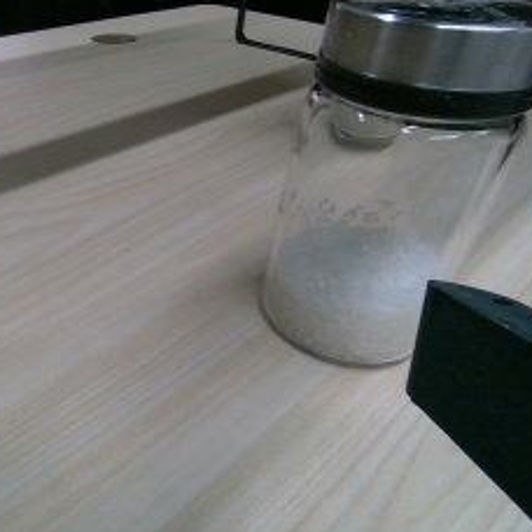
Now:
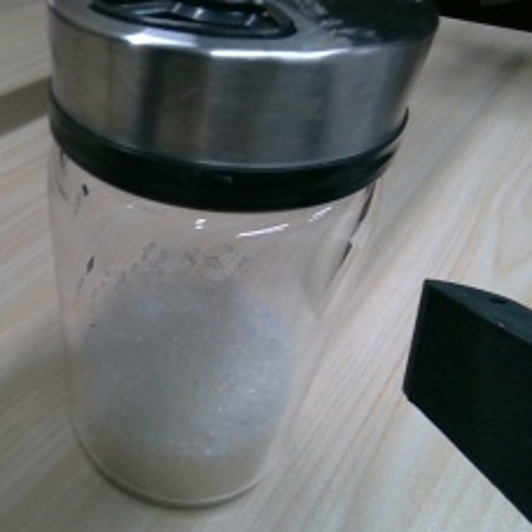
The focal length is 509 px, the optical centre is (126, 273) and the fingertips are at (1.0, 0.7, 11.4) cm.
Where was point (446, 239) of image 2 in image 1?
out of view
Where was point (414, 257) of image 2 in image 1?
[523, 241]
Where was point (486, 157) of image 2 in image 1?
out of view
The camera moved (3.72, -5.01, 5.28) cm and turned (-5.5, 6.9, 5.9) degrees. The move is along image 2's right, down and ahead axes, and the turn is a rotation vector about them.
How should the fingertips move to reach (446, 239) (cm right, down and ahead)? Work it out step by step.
Same point in image 1: out of view, so can't triangulate
Estimated depth ~ 21.1 cm
Right of the camera = (x - centre x) * depth / focal length = (446 - 126) * 21.1 / 509 = 13.3 cm
Down from the camera = (y - centre y) * depth / focal length = (239 - 273) * 21.1 / 509 = -1.4 cm
From the fingertips = (right, down, depth) - fingertips = (13.3, -1.4, 21.1) - (1.0, 0.7, 11.4) = (12.3, -2.1, 9.7) cm
If I closed now, would that point be between the fingertips? no
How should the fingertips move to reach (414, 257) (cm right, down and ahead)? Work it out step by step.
Same point in image 1: (523, 241)
Lens distortion: small
Corrected for the turn = (523, 241) rotated by (5.5, -6.9, -5.9) degrees = (430, 161)
Disparity in y = 161 - 257 = -96 px
Pixels from centre = 161 - 273 = -112 px
Depth = (focal length * move down - pixels from centre * move ahead) / disparity = (509 * (-5.01) - (-112) * 5.28) / (-96) = (-2550.09 - (-591.36)) / (-96) = -1958.73 / (-96) = 20.4 cm
Right of the camera = (x - centre x) * depth / focal length = (414 - 126) * 20.4 / 509 = 11.5 cm
Down from the camera = (y - centre y) * depth / focal length = (257 - 273) * 20.4 / 509 = -0.6 cm
From the fingertips = (right, down, depth) - fingertips = (11.5, -0.6, 20.4) - (1.0, 0.7, 11.4) = (10.5, -1.3, 9.0) cm
If I closed now, would that point be between the fingertips? no
